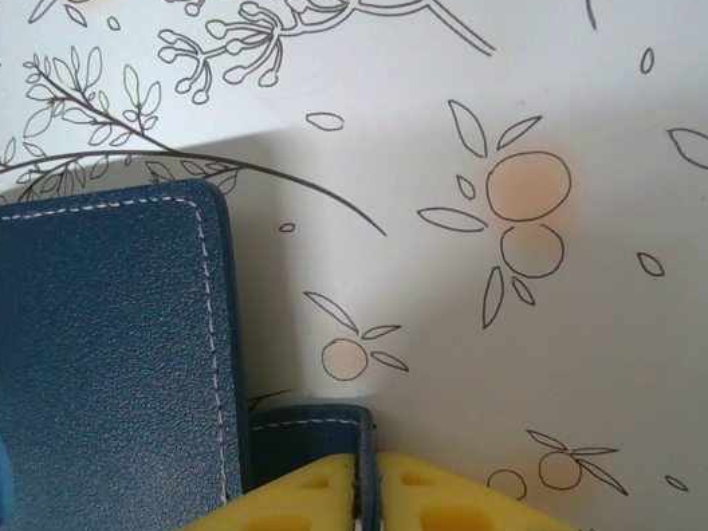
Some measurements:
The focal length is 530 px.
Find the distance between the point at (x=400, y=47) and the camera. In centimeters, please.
8.6 cm

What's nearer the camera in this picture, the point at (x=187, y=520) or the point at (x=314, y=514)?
The point at (x=314, y=514)

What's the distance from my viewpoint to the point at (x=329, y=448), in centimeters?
9.4 cm

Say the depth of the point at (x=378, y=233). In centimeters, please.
9.0 cm

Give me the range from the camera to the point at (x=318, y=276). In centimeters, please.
9.3 cm

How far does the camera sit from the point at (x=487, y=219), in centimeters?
8.4 cm

